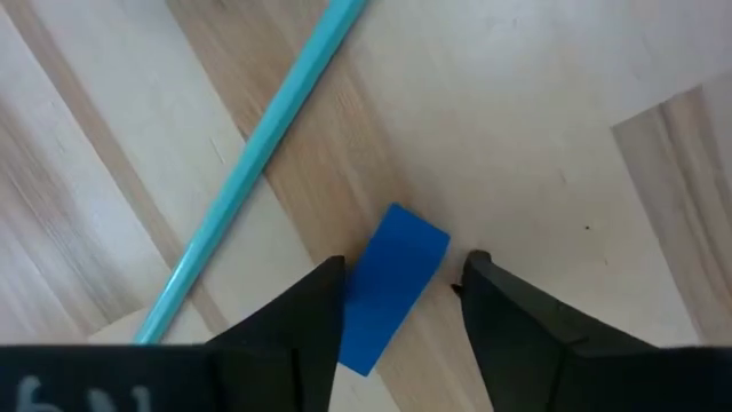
Query: fingertips to the teal pen under 3 centimeters?
Result: No
Query: Please say distance from gripper finger tip until the small blue eraser. (in cm)
Result: Looks like 1.6 centimeters.
